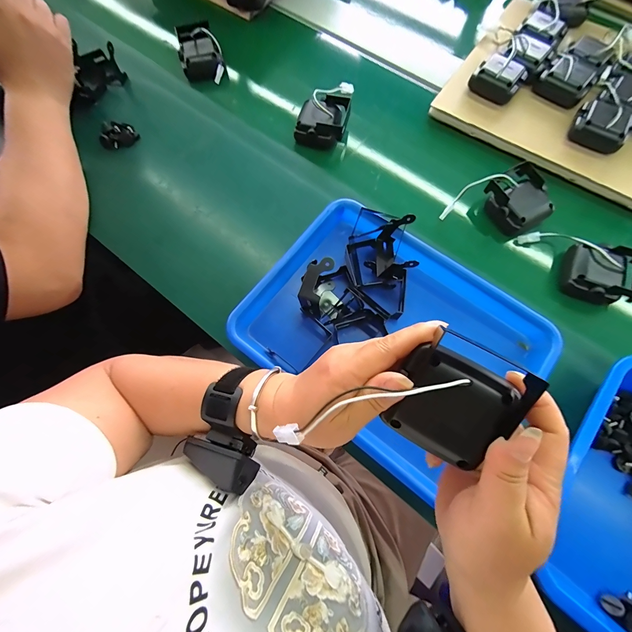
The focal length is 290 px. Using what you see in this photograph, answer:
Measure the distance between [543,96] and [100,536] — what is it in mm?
744

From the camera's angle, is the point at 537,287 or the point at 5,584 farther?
the point at 537,287

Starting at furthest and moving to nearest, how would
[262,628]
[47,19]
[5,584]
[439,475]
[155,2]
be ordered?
[155,2]
[47,19]
[439,475]
[262,628]
[5,584]

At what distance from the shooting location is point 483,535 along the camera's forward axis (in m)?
0.16

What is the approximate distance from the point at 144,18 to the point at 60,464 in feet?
3.29

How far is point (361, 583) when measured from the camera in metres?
0.25

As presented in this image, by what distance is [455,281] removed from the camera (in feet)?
1.28

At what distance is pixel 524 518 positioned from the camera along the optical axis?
15.7cm

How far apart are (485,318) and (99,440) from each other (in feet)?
1.40

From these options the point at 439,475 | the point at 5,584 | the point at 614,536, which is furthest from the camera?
the point at 614,536

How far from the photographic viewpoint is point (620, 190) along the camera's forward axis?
417 millimetres

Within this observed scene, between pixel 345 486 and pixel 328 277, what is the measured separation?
0.33m

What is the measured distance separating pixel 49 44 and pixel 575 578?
876 millimetres

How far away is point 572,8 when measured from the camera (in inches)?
19.72

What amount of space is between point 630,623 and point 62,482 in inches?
19.50

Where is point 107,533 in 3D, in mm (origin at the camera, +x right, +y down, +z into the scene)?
(-123, 128, 172)

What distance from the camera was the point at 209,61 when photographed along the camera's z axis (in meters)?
0.49

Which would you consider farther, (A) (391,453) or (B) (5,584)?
(A) (391,453)

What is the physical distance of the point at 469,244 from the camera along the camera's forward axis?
1.472ft

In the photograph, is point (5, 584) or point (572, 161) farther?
point (572, 161)

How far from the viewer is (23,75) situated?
36.9cm

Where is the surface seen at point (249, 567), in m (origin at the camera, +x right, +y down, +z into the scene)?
(-0.047, 0.179, 0.208)

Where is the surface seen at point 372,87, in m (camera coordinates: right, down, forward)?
(0.096, -0.388, 0.495)
